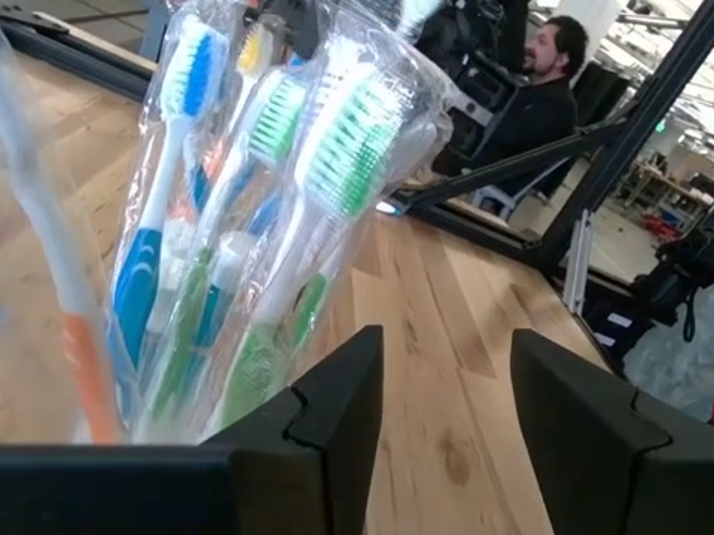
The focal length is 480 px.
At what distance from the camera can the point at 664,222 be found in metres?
3.711

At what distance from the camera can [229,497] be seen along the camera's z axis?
0.037 m

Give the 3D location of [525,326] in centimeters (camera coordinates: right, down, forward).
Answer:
(18.4, 6.4, 50.9)

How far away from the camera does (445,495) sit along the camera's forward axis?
0.883ft

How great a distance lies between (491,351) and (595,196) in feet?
1.108

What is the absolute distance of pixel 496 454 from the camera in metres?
0.316

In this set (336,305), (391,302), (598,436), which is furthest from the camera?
(391,302)

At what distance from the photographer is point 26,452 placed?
38 mm

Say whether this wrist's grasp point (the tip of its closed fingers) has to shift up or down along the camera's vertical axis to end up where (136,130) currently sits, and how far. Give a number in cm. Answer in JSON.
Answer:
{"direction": "up", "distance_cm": 15.7}

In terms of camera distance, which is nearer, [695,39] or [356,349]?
[356,349]

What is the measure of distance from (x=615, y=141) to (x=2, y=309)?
25.50 inches

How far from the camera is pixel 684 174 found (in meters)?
3.673

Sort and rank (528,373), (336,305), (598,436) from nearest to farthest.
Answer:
(598,436), (528,373), (336,305)

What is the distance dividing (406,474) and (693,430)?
0.773 ft

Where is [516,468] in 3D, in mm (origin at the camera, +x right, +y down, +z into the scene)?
(107, 135, 312)

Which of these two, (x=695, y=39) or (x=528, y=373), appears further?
(x=695, y=39)

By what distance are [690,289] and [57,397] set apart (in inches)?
32.95

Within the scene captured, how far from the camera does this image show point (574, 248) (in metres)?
0.645

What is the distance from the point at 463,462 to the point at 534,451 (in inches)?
8.99

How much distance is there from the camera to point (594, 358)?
51.5 centimetres

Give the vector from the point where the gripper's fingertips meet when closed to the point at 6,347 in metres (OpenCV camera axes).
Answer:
(-0.184, 0.017, 0.133)

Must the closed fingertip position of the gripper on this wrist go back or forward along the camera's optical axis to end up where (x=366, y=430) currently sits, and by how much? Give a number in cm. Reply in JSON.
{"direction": "back", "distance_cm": 2.5}

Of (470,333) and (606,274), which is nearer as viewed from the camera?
(470,333)

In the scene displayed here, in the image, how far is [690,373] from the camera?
2.026 metres

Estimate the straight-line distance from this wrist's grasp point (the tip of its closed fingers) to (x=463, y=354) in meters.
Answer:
0.311

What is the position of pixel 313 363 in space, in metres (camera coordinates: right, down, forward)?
(-0.028, 0.062, 0.317)

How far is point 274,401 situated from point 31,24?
2.179ft
